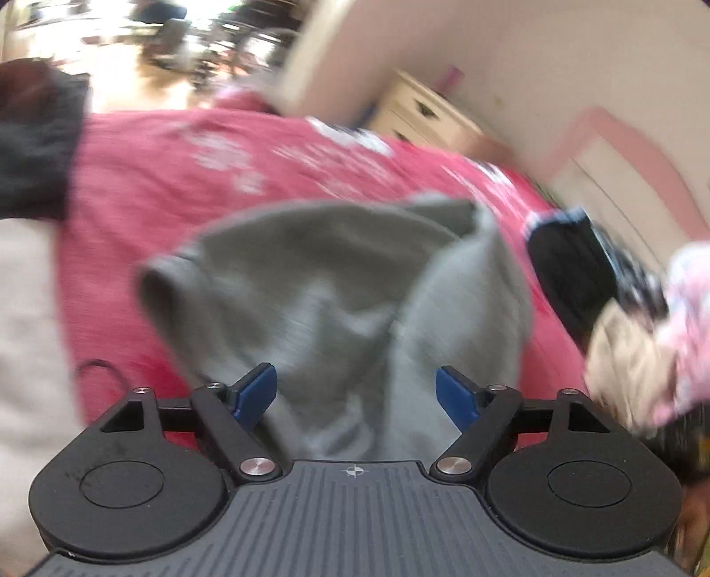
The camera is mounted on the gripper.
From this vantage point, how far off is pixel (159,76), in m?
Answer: 1.448m
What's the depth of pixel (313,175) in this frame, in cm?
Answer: 43.3cm
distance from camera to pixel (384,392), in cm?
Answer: 26.1cm
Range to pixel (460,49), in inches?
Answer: 56.3in
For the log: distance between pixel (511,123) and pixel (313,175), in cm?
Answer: 145.4cm
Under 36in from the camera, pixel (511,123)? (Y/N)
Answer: N
